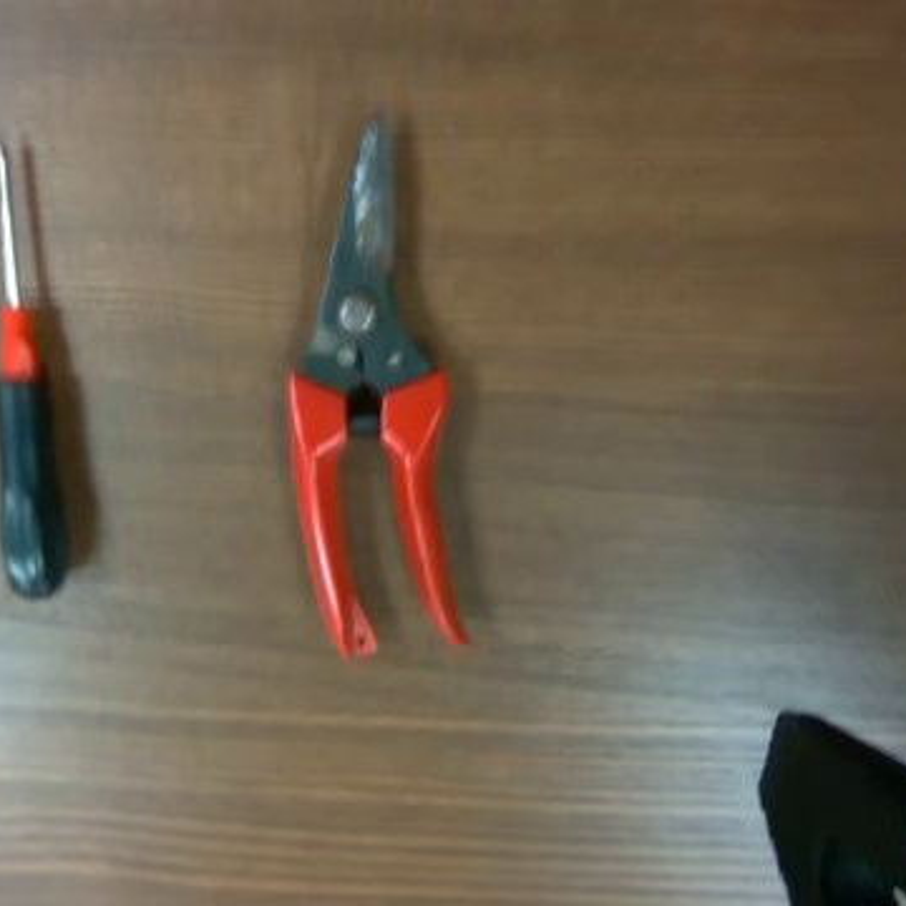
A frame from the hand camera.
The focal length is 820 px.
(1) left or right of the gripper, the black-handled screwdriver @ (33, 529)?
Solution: Left
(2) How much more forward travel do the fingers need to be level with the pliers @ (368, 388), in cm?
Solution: 17.1 cm
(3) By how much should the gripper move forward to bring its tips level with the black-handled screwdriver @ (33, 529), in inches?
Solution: 6.3 in
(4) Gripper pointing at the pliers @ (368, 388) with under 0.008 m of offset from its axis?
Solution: No
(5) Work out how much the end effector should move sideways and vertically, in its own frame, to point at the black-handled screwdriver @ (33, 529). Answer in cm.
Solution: 11.1 cm to the left, then 6.4 cm down
